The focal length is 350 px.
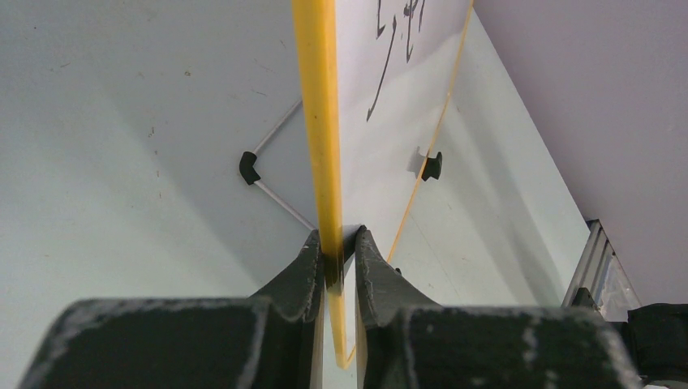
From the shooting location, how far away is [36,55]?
0.691 feet

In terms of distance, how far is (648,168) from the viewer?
2.032 ft

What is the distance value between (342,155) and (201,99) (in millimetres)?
212

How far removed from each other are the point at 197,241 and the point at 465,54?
1.683 feet

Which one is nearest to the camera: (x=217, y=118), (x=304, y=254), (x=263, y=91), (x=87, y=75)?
(x=304, y=254)

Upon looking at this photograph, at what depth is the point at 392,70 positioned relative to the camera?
0.13 metres

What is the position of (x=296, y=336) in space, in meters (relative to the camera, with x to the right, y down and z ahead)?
(-0.007, 0.020, 0.048)

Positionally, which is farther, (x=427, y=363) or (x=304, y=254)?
(x=304, y=254)

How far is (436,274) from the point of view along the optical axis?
1.219 feet

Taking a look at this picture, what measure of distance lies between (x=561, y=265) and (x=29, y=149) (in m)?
0.65

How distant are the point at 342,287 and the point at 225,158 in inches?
6.67

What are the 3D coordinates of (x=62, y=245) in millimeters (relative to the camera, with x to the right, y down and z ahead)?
(-158, 28, 192)

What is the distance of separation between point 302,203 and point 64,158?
161 mm

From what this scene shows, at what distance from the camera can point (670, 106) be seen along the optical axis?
0.57 metres

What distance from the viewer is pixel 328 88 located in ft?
0.25

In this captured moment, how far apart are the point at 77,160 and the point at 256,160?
0.380 ft

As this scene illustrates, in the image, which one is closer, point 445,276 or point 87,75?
point 87,75

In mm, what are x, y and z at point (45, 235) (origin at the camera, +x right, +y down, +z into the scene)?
(-165, 22, 189)

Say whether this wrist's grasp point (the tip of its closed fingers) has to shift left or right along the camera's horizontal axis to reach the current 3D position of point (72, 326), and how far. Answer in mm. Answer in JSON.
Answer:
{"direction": "left", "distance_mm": 25}

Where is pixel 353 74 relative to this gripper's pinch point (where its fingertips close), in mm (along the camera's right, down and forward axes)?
(3, -50, -60)

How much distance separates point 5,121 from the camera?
0.19 meters

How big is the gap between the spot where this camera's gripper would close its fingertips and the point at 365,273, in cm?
5.6

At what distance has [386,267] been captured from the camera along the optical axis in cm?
10.0

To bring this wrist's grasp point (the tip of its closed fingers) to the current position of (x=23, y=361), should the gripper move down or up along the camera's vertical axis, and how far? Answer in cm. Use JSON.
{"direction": "down", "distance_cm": 6.3}

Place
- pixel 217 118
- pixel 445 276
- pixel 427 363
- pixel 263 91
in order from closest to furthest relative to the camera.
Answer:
pixel 427 363 → pixel 217 118 → pixel 263 91 → pixel 445 276

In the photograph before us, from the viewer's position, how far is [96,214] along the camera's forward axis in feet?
0.68
